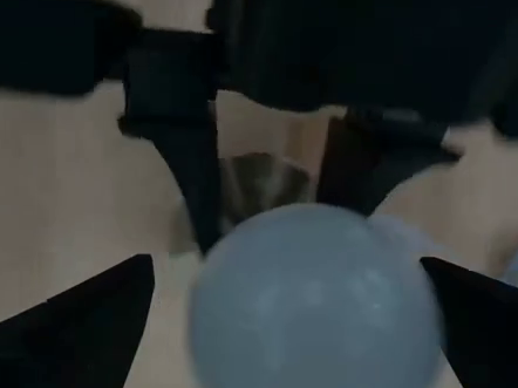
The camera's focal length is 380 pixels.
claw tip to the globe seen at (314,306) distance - 3 cm
